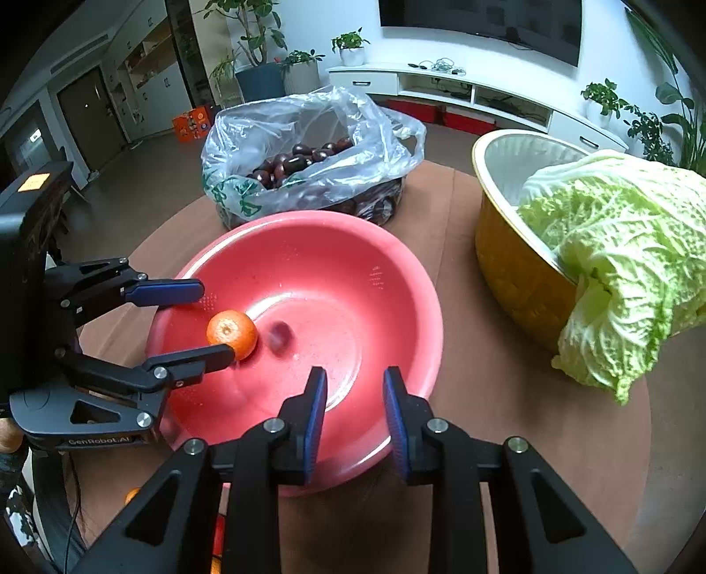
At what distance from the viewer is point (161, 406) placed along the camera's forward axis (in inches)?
3.84

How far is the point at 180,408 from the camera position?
13.5cm

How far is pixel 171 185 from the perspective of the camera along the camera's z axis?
1492mm

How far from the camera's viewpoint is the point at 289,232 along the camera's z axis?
20.9 cm

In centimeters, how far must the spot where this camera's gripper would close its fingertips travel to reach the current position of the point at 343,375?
6.2

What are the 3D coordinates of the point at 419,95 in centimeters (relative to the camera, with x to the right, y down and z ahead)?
(43.7, -140.8, 135.9)

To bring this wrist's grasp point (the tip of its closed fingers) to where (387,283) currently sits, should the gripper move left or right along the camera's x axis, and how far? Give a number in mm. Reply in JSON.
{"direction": "right", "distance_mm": 22}

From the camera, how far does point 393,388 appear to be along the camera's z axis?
10.3cm

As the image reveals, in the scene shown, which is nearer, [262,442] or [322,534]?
[262,442]

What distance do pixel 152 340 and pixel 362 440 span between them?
0.511 feet

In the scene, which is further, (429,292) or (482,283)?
(482,283)

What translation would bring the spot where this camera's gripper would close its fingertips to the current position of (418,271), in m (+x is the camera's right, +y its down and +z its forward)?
(0.039, -0.059, 0.035)

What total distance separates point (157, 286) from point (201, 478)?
147mm

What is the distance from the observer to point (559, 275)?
114mm

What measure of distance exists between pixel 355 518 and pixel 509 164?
0.335 metres

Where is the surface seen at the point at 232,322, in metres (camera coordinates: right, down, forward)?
(-0.089, 0.011, 0.185)

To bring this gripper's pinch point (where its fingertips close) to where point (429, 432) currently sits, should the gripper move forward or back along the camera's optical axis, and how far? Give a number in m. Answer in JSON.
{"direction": "back", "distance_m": 0.055}

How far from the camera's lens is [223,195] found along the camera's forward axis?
8.48 inches

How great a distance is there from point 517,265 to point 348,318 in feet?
0.440

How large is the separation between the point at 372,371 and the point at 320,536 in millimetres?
123

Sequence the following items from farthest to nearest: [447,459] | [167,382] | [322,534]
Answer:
[322,534]
[167,382]
[447,459]

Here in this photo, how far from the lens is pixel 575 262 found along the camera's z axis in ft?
0.332

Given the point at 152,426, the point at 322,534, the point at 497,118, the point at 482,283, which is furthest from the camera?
the point at 497,118

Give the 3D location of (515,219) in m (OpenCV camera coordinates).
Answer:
(0.096, -0.052, 0.135)

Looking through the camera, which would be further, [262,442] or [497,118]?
[497,118]

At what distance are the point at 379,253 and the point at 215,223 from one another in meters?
0.245

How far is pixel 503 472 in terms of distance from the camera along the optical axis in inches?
2.29
